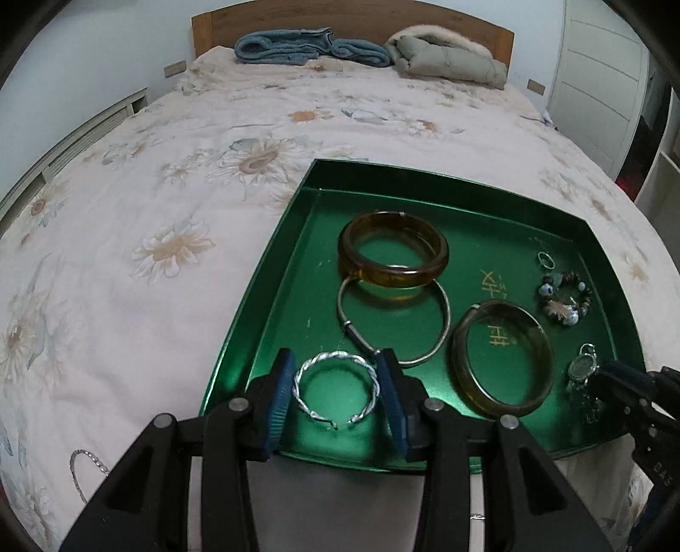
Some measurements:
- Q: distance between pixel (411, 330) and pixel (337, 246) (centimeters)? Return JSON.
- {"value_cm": 7.2}
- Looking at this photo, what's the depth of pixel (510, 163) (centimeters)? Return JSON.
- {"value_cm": 30.6}
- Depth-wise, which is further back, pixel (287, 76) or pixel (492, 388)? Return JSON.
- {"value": "pixel (287, 76)"}
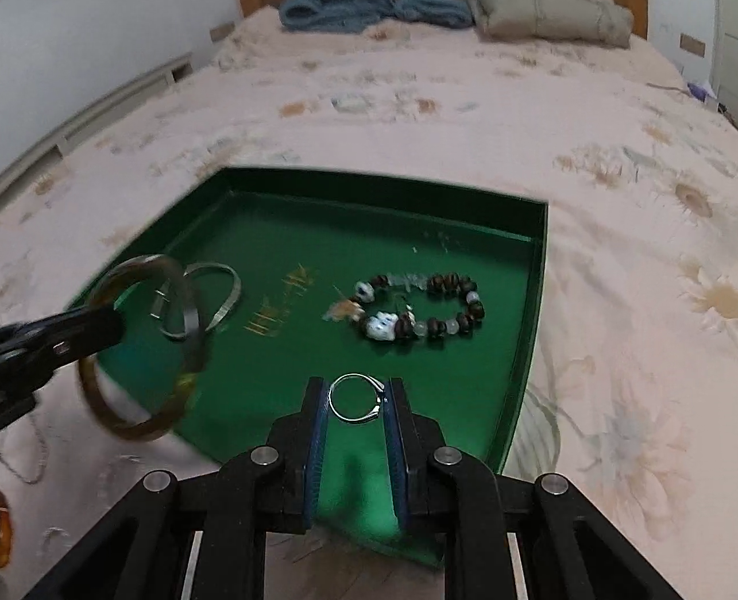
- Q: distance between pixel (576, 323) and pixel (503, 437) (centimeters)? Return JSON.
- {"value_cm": 9.2}
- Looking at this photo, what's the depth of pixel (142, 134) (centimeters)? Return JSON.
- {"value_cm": 63.0}
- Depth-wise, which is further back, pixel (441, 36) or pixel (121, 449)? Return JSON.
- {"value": "pixel (441, 36)"}
